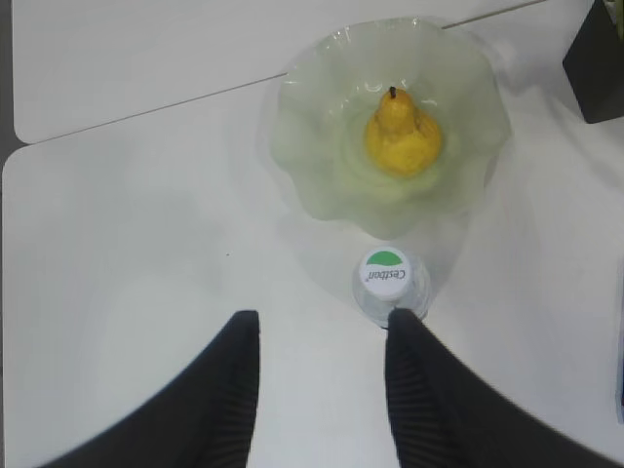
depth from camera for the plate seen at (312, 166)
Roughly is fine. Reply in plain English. The plate has a depth from the camera of 48 cm.
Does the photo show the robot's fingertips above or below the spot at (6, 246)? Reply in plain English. The robot's fingertips appear below the spot at (6, 246) in the photo.
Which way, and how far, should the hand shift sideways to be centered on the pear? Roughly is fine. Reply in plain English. Compared with the fingertips, the pear sits off to the side by 8 cm right.
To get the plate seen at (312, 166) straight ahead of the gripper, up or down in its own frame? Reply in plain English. For pointing at the plate seen at (312, 166), the required vertical shift in the end effector's frame is down.
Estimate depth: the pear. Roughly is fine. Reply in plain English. The depth of the pear is 43 cm.
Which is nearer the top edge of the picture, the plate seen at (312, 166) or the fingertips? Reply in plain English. The plate seen at (312, 166) is closer to the top edge than the fingertips.
